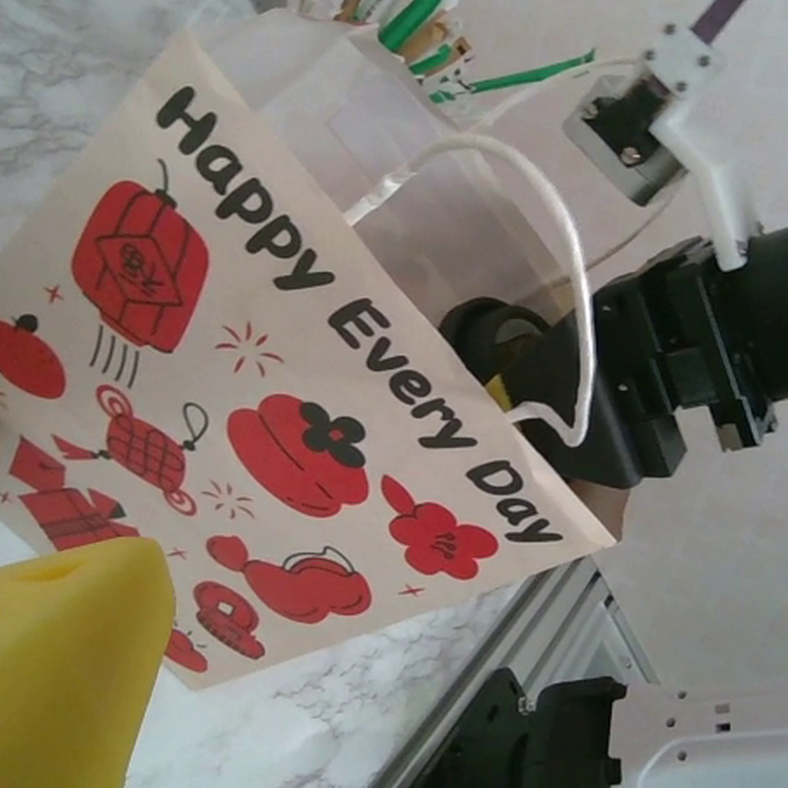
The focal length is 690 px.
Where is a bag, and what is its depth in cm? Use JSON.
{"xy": [210, 379], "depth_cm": 24.4}
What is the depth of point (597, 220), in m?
0.659
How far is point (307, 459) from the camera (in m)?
0.250
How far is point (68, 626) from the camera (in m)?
0.073
